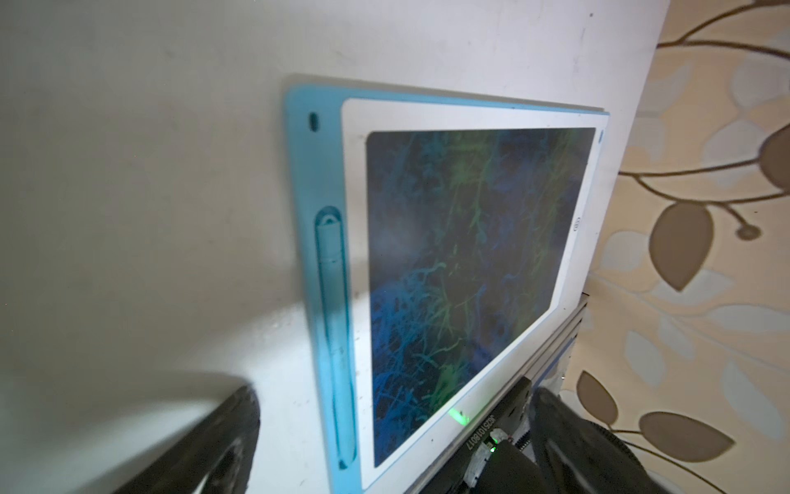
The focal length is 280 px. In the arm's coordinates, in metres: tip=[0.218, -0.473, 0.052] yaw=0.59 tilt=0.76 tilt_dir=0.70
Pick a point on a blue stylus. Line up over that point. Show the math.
Blue stylus: at (332, 278)
Spot straight below the gripper: (347, 355)
Offset right in the picture ≈ -0.003 m
Offset up in the picture ≈ 0.035 m
Picture right, in the arm's axes = (cos(yaw), sin(yaw)) = (cos(0.59), sin(0.59)) = (0.831, 0.556)
Picture up, in the arm's axes = (-sin(yaw), cos(yaw)) = (-0.556, 0.831)
Move = offset right × picture right + offset up × picture up = -0.003 × (0.831, 0.556) + 0.035 × (-0.556, 0.831) = (-0.022, 0.027) m
New position = tip + move = (0.218, -0.473) + (-0.022, 0.027) = (0.196, -0.446) m
Distance to move = √((-0.022)² + 0.027²) = 0.035 m
Lined up before the move (within 0.02 m)? 0.035 ≥ 0.02, so no
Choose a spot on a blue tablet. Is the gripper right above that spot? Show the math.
Blue tablet: at (315, 171)
Spot straight below the gripper: (347, 355)
Offset right in the picture ≈ -0.006 m
Offset up in the picture ≈ 0.070 m
Picture right, in the arm's axes = (cos(yaw), sin(yaw)) = (cos(0.59), sin(0.59)) = (0.831, 0.556)
Picture up, in the arm's axes = (-sin(yaw), cos(yaw)) = (-0.556, 0.831)
Move = offset right × picture right + offset up × picture up = -0.006 × (0.831, 0.556) + 0.070 × (-0.556, 0.831) = (-0.044, 0.055) m
New position = tip + move = (0.218, -0.473) + (-0.044, 0.055) = (0.174, -0.418) m
Distance to move = √((-0.044)² + 0.055²) = 0.070 m
Lined up (within 0.02 m)? 0.070 ≥ 0.02, so no
